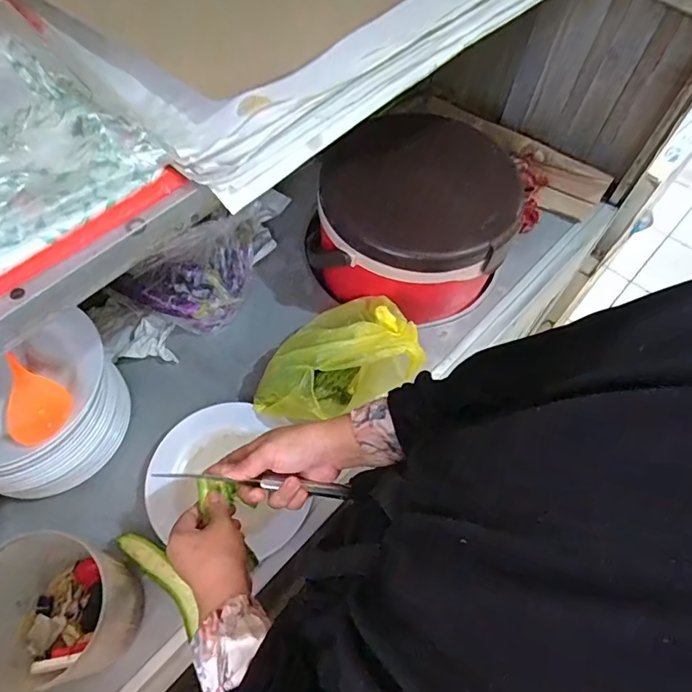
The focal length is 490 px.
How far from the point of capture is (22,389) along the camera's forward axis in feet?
1.781

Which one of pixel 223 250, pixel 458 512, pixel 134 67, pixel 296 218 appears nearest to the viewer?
pixel 458 512

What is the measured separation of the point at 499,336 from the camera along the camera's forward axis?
32.04 inches

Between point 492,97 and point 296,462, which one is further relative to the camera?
point 492,97

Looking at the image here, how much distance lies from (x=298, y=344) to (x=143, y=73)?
364mm

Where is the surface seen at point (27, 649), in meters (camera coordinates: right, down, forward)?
(-0.363, 0.346, 0.507)

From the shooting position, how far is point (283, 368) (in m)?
0.669

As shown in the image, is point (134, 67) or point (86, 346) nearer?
point (134, 67)

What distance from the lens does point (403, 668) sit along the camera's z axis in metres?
0.202

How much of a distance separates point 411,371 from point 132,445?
1.339 feet

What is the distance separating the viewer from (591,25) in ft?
2.788

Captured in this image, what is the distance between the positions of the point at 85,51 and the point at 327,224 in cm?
36.9

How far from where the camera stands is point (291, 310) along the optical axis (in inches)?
31.85

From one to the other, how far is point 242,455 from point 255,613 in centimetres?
16.1

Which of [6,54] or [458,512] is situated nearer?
[458,512]

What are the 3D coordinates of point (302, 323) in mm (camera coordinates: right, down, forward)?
(-72, -32, 795)

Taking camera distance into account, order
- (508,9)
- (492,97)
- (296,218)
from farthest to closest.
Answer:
1. (492,97)
2. (296,218)
3. (508,9)

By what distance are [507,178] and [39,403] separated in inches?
28.01

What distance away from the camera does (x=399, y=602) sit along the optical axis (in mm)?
238

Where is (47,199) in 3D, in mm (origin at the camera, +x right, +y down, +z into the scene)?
(-186, -89, 308)

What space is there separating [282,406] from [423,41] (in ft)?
1.402

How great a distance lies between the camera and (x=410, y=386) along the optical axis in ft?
1.571

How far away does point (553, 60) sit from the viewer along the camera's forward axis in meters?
0.944
